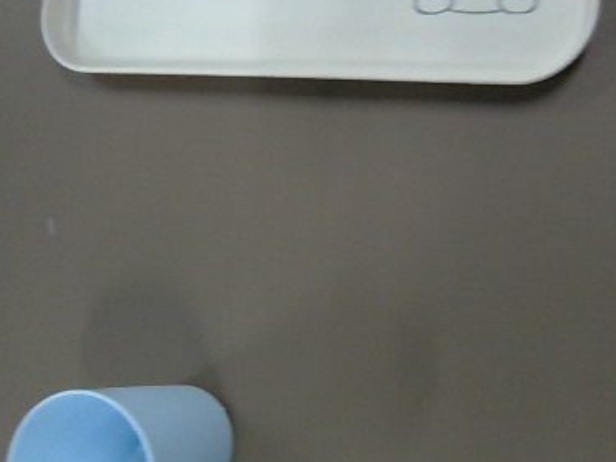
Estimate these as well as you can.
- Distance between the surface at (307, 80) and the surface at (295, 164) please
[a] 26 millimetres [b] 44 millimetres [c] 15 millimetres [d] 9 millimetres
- [b] 44 millimetres
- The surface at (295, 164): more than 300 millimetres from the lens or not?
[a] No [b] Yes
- [b] Yes
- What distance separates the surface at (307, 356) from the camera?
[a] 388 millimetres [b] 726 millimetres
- [a] 388 millimetres
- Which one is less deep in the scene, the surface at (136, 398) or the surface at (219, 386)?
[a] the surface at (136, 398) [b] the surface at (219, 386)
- [a] the surface at (136, 398)
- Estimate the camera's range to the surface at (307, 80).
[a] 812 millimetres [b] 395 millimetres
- [b] 395 millimetres
